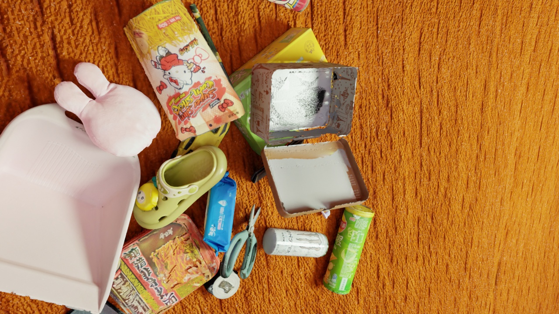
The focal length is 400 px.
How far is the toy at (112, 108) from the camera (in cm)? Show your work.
Endpoints: (74, 68), (151, 143)
Real size ~ 16.9 cm
Apparent size = sqrt((151 - 74)**2 + (143 - 68)**2) = 107 px
Distance = focal length * real size / apparent size = 400 * 16.9 / 107 = 63.2 cm
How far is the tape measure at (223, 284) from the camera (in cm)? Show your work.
Endpoints: (212, 294), (237, 273)
Real size ~ 6.8 cm
Apparent size = sqrt((237 - 212)**2 + (294 - 273)**2) = 33 px
Distance = focal length * real size / apparent size = 400 * 6.8 / 33 = 82.4 cm
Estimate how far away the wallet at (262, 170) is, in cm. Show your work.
Endpoints: (252, 181), (301, 139)
Real size ~ 13.0 cm
Apparent size = sqrt((301 - 252)**2 + (181 - 139)**2) = 65 px
Distance = focal length * real size / apparent size = 400 * 13.0 / 65 = 80.0 cm
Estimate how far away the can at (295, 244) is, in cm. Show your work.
Endpoints: (262, 240), (328, 246)
Real size ~ 14.8 cm
Apparent size = sqrt((328 - 262)**2 + (246 - 240)**2) = 66 px
Distance = focal length * real size / apparent size = 400 * 14.8 / 66 = 89.7 cm
